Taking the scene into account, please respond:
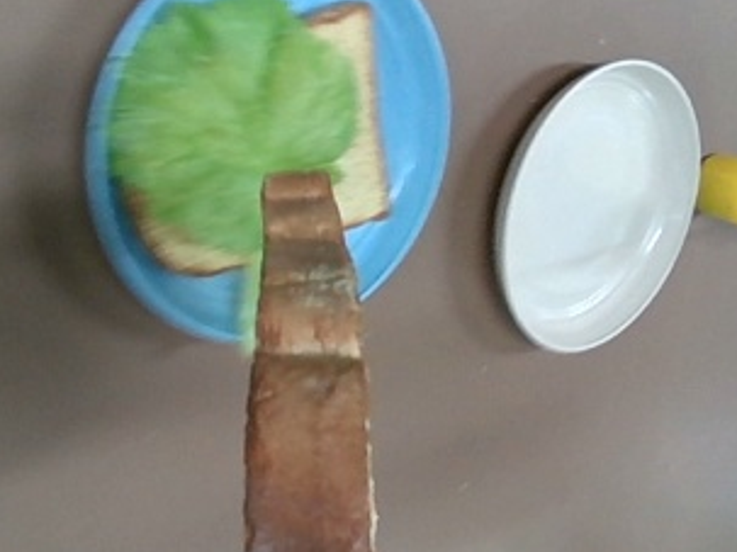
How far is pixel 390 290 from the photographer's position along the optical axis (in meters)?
0.566

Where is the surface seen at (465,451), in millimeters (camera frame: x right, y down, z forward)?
(68, 123, 662)

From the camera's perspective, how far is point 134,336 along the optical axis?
464mm

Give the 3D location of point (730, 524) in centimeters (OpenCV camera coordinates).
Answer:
(38.3, 26.2, 99.0)

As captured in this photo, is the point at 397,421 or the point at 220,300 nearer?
the point at 220,300

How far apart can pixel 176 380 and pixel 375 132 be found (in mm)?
165

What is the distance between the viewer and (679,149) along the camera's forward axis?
68.3cm

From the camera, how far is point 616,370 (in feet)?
2.474

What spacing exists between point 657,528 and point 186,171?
648 millimetres

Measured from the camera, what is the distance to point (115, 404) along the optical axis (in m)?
0.468

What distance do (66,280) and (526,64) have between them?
30.9cm

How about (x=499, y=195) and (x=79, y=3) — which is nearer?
(x=79, y=3)

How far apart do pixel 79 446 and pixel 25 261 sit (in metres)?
0.101

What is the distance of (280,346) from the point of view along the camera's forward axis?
0.491 ft

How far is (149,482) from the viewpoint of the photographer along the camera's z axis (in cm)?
49.6

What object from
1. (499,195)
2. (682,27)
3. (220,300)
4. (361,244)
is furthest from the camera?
(682,27)

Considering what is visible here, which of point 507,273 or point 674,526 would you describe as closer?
point 507,273

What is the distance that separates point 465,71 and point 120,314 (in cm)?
24.4

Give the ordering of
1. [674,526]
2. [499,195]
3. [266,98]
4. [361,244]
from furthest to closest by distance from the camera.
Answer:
[674,526] > [499,195] > [361,244] > [266,98]

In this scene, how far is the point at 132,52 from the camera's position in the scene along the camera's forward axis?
401 mm

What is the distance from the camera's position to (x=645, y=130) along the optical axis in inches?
26.34

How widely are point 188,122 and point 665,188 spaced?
1.339 ft

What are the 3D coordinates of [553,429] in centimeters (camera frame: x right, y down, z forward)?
(14.2, 11.8, 72.3)
